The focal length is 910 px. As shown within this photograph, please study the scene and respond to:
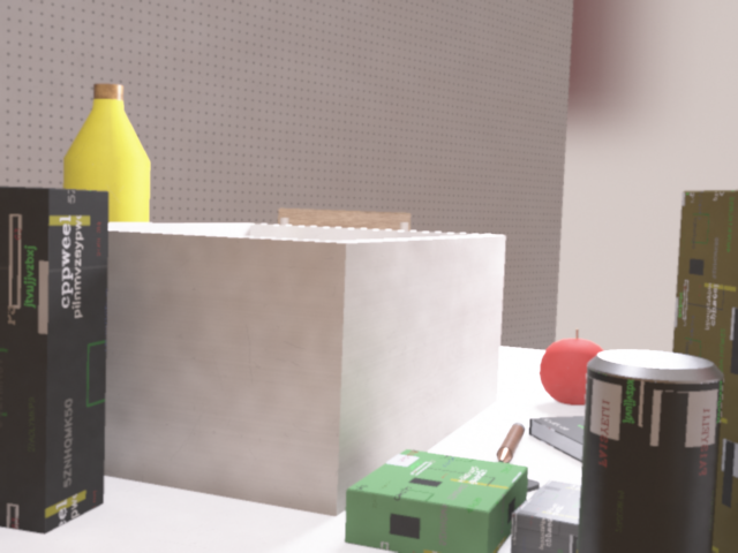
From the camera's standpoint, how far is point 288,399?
57.2cm

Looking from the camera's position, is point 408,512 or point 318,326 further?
point 318,326

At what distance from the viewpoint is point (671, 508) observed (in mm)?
349

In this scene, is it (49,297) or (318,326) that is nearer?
(49,297)

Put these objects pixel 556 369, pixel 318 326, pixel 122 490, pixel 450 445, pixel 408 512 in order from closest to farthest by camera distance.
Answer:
pixel 408 512 → pixel 318 326 → pixel 122 490 → pixel 450 445 → pixel 556 369

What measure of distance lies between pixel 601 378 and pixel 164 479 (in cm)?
35.3

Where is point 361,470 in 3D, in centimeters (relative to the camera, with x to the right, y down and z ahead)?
(-0.5, 12.7, 59.8)

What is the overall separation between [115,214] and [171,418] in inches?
15.10

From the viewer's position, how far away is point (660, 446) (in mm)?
348

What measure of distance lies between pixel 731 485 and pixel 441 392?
367mm

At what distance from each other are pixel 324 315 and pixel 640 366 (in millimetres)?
247

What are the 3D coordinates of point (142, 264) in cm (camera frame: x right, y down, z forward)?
(-15.1, -0.8, 60.9)

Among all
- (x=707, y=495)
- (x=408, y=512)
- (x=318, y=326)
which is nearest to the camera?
(x=707, y=495)

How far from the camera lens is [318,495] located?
1.864 ft

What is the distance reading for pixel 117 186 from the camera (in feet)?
3.053

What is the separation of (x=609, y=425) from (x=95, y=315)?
325mm

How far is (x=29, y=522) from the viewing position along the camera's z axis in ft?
1.699

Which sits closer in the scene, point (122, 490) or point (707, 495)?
point (707, 495)

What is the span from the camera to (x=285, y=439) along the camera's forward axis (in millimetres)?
575

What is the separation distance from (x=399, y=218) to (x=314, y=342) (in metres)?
2.343

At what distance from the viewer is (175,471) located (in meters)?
0.608

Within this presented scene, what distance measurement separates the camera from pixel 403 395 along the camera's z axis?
2.180 feet

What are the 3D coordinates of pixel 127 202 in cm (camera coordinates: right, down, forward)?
(-24.9, -7.7, 93.8)
